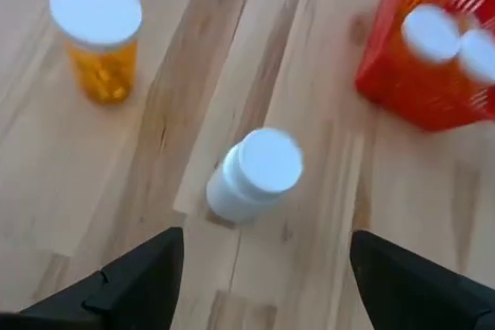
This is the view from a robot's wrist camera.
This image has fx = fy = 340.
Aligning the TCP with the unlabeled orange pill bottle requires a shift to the left.
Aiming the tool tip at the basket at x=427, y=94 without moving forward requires 13.3 cm to the right and 3.4 cm up.
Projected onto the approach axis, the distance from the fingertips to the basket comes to 17.5 cm.
